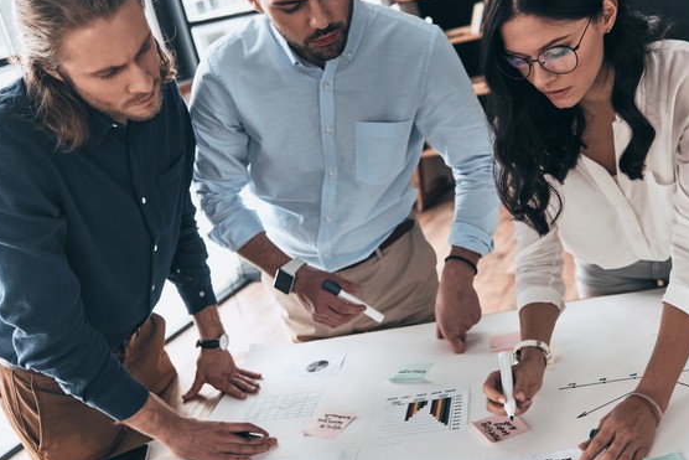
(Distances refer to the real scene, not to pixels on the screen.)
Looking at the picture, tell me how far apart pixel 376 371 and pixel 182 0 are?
311cm

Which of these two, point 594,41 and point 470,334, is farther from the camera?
point 470,334

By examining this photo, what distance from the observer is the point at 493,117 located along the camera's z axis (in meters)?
1.43

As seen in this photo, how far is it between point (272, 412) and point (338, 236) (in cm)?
45

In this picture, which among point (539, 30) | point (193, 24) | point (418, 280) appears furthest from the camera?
point (193, 24)

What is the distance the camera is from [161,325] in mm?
1722

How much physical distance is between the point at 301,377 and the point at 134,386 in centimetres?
38

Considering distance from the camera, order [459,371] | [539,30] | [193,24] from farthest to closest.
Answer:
[193,24] → [459,371] → [539,30]

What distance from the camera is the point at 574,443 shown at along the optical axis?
1.16 meters

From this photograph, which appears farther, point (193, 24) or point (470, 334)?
point (193, 24)

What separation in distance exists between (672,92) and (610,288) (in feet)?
1.88

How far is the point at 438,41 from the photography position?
1.69 m

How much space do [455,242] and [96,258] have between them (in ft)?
2.44

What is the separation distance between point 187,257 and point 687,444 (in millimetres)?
1130

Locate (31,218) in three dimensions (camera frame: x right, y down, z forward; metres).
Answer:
(-0.53, -0.02, 1.26)

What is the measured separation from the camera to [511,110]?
1.38m

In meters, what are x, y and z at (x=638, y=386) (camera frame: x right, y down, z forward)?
(0.48, 0.25, 1.17)

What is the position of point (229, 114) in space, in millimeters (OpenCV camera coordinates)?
(-263, -265, 1696)

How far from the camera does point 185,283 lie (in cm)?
175

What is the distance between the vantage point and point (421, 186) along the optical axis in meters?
5.06

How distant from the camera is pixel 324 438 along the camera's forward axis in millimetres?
1359

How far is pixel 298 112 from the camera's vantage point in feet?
5.49

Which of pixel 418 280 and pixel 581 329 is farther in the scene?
pixel 418 280
